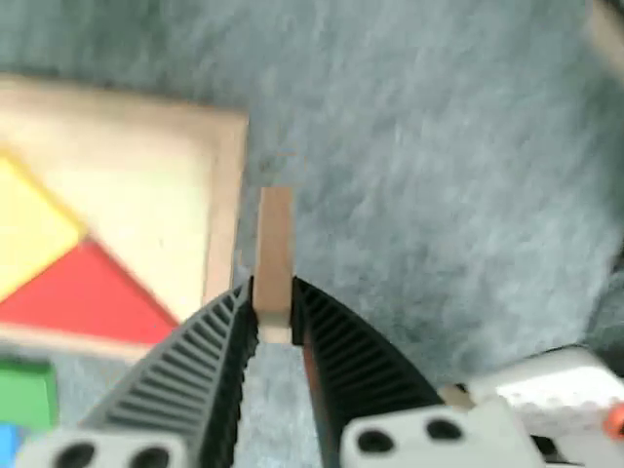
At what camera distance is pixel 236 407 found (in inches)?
3.71

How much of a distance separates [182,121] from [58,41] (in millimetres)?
45

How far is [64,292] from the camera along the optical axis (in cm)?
19.1

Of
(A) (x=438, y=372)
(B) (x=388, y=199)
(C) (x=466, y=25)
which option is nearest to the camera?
(C) (x=466, y=25)

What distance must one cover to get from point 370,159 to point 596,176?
0.088 m

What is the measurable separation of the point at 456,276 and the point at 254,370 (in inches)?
4.08

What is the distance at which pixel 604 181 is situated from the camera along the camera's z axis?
173 millimetres

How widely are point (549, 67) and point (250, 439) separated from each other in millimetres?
218

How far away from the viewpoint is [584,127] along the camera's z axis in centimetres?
16.3

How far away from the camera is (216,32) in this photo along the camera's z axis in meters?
0.144

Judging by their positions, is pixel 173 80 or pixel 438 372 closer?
pixel 173 80

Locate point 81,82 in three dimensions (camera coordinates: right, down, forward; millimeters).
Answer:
(-75, -50, 152)

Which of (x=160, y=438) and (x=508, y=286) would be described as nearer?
(x=160, y=438)

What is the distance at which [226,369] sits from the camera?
9.1 cm

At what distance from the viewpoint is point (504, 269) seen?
0.192m

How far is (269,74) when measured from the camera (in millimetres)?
152

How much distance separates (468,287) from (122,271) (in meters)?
0.149

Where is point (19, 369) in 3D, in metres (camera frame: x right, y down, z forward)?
(-0.133, 0.066, 0.209)

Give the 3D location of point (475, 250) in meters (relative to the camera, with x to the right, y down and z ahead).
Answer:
(0.073, 0.009, 0.186)

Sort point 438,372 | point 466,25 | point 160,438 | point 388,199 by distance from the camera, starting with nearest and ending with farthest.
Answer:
1. point 160,438
2. point 466,25
3. point 388,199
4. point 438,372

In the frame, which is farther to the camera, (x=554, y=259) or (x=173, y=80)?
(x=554, y=259)

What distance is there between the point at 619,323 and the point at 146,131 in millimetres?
225

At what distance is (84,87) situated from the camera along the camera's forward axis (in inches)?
6.03
